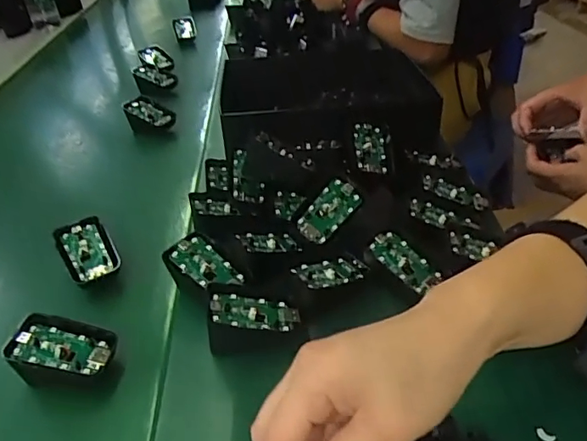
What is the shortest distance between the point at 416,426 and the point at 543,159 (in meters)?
0.611

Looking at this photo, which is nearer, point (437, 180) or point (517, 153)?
point (437, 180)

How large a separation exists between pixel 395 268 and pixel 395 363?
183 millimetres

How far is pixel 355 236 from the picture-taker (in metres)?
0.442

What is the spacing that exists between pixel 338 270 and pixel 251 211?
4.16 inches

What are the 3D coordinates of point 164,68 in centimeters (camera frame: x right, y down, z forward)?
(-20.5, -24.3, 83.7)

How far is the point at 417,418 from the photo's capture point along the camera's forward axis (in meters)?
0.236

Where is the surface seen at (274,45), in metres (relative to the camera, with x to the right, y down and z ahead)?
(-0.031, -0.286, 0.856)

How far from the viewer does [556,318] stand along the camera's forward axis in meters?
0.274

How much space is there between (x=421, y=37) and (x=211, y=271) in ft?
2.248

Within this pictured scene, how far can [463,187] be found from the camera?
50.7 cm

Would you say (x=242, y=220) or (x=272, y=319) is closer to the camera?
(x=272, y=319)

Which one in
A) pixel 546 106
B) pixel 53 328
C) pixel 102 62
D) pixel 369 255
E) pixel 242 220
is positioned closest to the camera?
pixel 53 328

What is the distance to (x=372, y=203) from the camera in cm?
46.5

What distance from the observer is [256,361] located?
368 mm

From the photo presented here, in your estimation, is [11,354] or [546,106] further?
[546,106]

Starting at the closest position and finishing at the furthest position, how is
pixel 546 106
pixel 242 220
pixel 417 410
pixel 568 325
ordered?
1. pixel 417 410
2. pixel 568 325
3. pixel 242 220
4. pixel 546 106

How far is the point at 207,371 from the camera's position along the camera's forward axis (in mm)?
361

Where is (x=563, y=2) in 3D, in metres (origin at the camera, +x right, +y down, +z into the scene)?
(1.257, -1.016, 2.441)

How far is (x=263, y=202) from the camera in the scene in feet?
1.587

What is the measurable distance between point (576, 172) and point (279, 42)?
0.489 metres

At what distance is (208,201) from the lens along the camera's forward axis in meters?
0.493

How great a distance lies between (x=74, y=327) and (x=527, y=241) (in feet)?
1.025
